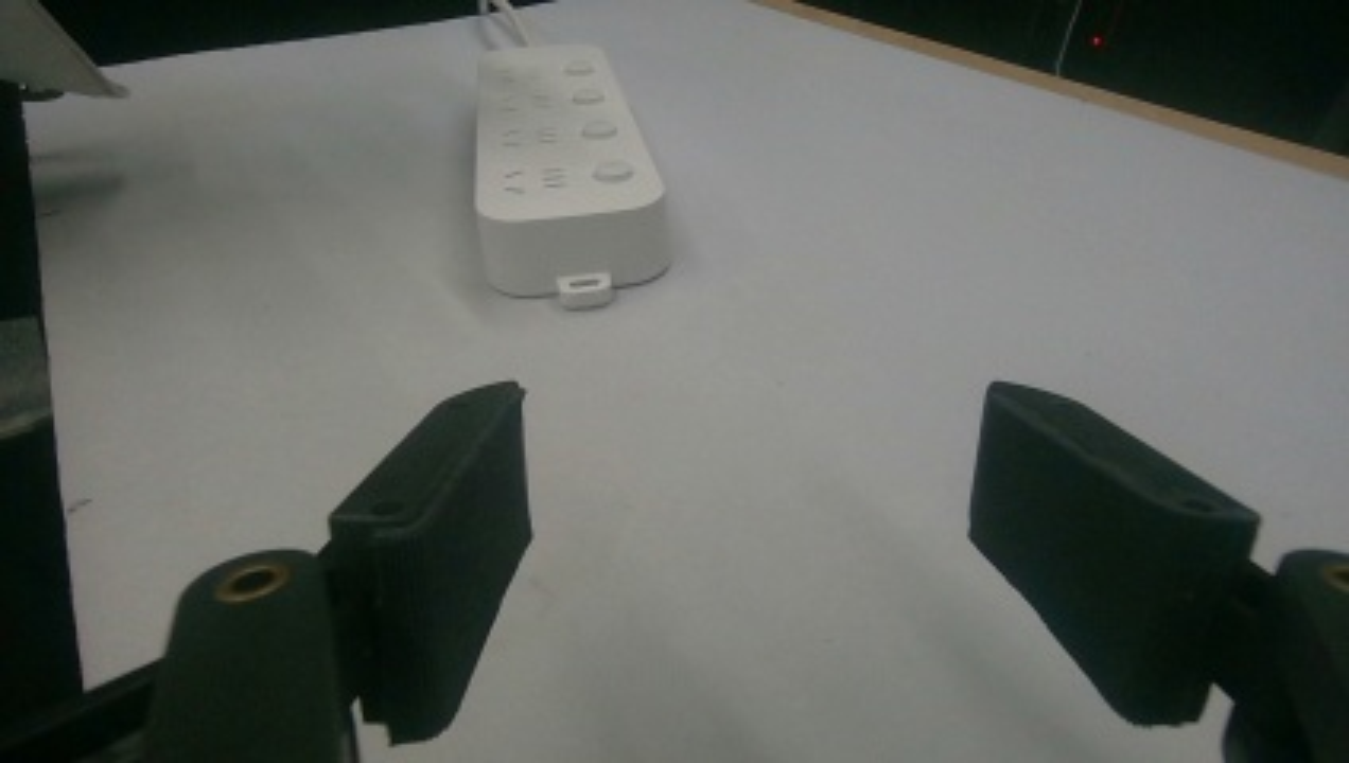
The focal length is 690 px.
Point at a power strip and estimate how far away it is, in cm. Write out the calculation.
Position in the image: (574, 236)
Opposite edges: (477, 182), (652, 171)
Size in the image = √((652 - 477)² + (182 - 171)²) = 175 px
Actual size ≈ 6.4 cm
Depth = focal length · actual size / size in the image = 690 · 6.4 / 175 = 25.2 cm
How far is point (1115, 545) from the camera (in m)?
0.074
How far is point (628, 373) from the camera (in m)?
0.216
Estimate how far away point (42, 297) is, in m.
0.244
